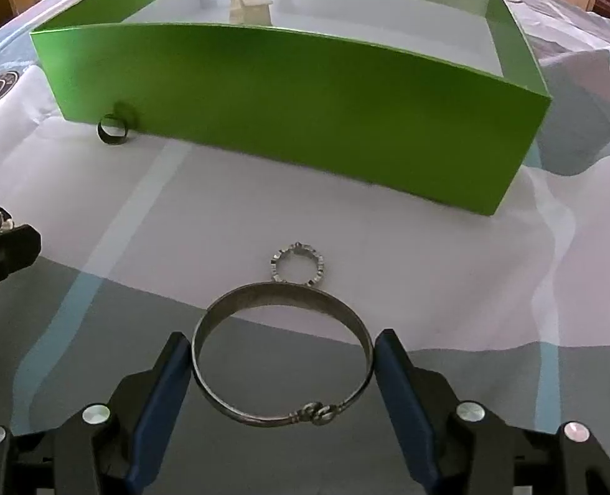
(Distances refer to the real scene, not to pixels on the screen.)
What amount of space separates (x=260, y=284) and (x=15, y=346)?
115mm

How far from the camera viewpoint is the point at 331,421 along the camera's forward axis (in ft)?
0.407

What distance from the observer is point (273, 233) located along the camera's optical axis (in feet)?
0.558

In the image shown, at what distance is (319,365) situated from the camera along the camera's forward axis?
0.136 metres

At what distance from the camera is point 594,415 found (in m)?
0.119

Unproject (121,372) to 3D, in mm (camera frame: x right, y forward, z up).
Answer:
(-70, 130, -48)

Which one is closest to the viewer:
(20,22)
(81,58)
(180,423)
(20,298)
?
(180,423)

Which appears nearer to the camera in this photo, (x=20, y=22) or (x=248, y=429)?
(x=248, y=429)

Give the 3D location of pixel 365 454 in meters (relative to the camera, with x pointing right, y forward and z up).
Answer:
(0.021, 0.117, -0.071)

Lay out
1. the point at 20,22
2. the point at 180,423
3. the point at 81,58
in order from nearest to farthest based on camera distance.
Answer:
the point at 180,423 → the point at 81,58 → the point at 20,22

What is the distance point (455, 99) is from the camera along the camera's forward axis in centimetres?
13.5

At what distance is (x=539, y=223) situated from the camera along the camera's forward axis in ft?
0.580

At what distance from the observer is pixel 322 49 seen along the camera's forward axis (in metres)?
0.135

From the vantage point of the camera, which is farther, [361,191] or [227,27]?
[361,191]

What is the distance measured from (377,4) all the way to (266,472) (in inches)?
13.38

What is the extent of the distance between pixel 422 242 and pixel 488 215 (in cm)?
4.2

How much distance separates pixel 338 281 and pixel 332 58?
0.295 feet

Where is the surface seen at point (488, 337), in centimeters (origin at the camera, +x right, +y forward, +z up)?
(7.6, 14.2, -3.7)

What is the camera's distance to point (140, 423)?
7.0 cm

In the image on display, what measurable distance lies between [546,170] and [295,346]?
0.616 ft

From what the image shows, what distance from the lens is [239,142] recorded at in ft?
0.632

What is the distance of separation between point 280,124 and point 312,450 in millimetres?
140

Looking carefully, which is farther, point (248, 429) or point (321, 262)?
point (321, 262)
